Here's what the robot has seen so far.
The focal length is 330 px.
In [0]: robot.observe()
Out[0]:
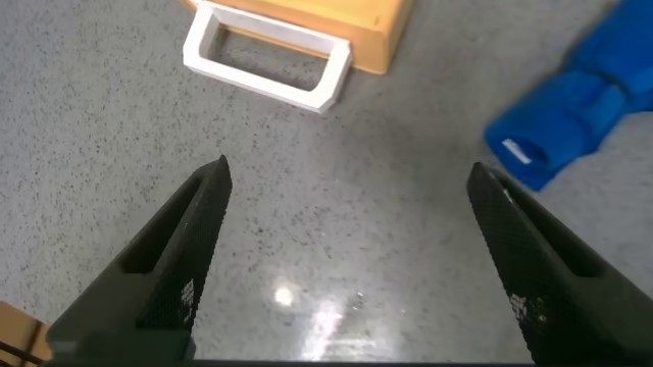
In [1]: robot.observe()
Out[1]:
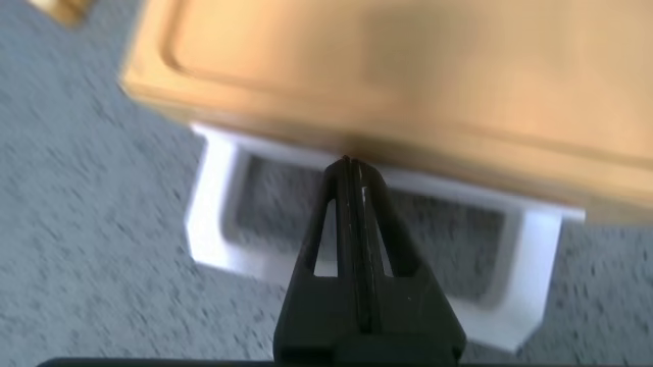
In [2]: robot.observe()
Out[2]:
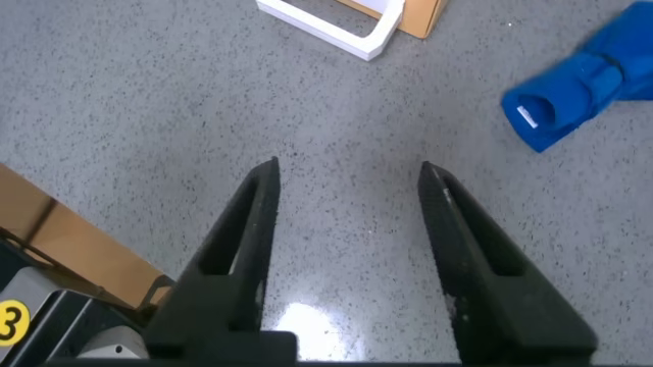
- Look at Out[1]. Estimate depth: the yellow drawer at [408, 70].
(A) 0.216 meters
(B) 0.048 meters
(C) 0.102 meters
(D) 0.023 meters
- (C) 0.102 meters
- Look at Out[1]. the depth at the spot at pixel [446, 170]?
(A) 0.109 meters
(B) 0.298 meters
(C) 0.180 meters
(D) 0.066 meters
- (A) 0.109 meters
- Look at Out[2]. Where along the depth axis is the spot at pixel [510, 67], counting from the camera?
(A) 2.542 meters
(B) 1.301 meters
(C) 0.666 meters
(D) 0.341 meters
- (D) 0.341 meters
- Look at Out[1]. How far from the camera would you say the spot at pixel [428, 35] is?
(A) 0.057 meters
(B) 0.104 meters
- (B) 0.104 meters
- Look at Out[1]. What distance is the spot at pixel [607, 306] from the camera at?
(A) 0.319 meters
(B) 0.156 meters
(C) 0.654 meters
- (B) 0.156 meters
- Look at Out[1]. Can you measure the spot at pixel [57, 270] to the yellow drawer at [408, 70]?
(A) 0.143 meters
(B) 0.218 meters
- (B) 0.218 meters
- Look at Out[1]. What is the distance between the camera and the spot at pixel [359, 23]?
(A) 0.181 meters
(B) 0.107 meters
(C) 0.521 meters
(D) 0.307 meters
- (B) 0.107 meters
